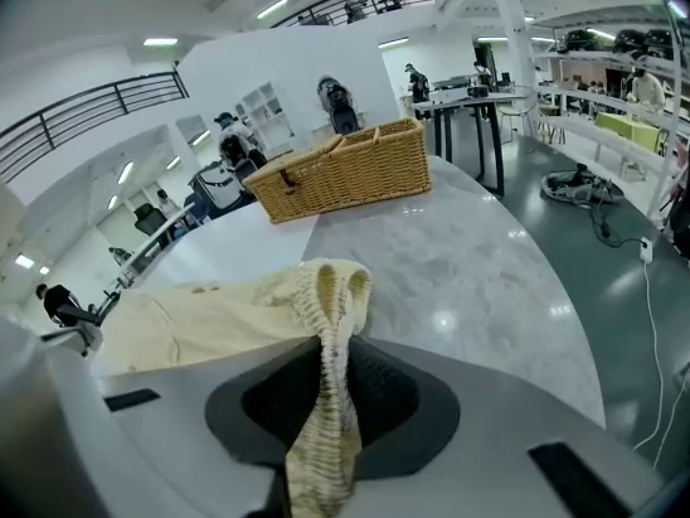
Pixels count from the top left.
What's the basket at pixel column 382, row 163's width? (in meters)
0.108
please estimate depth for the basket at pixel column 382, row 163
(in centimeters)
25.0
